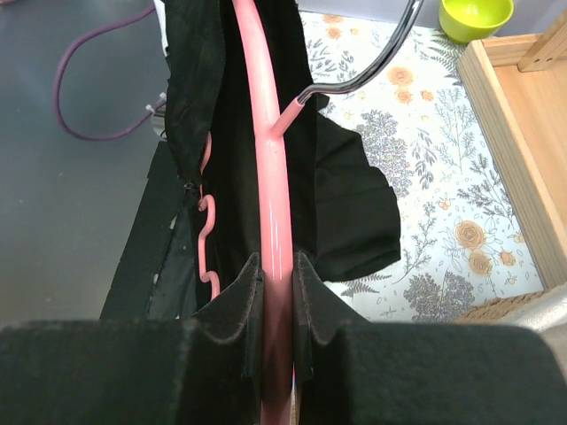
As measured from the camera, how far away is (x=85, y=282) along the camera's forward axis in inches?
17.81

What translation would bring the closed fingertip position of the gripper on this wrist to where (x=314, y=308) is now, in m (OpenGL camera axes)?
(0.009, -0.004, 0.063)

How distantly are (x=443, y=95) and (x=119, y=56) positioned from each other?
0.545 m

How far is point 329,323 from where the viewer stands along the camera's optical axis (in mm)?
77

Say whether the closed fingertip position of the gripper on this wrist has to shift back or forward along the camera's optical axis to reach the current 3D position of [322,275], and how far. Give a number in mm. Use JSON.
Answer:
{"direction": "forward", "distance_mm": 300}

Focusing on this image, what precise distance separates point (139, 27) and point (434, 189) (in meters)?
0.572

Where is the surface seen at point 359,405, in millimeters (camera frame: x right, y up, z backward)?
(8, -19, -35)

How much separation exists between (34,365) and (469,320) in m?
0.433

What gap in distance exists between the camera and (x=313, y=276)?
0.373 feet

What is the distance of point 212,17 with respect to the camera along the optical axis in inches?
7.07

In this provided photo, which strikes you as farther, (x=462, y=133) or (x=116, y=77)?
(x=116, y=77)

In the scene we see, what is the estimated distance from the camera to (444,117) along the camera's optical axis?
53.9 centimetres

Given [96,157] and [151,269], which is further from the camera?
[96,157]

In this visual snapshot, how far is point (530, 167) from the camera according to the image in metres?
0.448

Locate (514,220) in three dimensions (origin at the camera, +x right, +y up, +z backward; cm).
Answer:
(31.9, -0.5, -47.7)

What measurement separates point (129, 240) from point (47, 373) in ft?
1.572

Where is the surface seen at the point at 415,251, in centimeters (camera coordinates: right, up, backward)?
(17.6, -4.7, -46.2)

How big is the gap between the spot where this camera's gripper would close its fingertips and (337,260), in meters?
0.310

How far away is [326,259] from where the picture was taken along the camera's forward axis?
45.0cm

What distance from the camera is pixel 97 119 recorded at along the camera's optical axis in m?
0.543

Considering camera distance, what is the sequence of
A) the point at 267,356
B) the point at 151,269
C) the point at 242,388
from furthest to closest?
the point at 151,269
the point at 267,356
the point at 242,388

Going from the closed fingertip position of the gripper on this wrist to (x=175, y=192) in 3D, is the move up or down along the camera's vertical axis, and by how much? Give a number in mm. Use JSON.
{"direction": "up", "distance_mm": 53}

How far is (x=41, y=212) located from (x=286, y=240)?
1.648 ft

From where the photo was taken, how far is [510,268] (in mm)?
453

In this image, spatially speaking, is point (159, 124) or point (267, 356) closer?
point (267, 356)

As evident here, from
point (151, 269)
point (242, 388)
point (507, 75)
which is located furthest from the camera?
point (507, 75)
